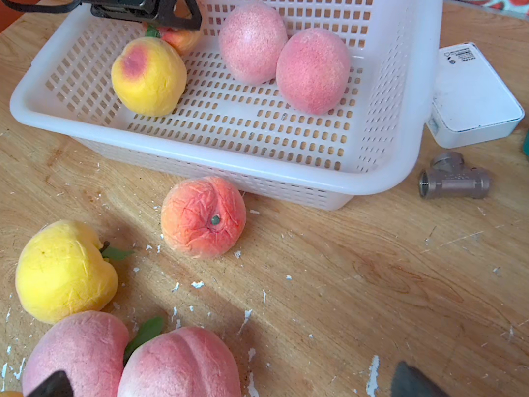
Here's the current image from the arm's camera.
### What's the minimum gripper opening that fits around the metal tee fitting located at (454, 177)?
3.7 centimetres

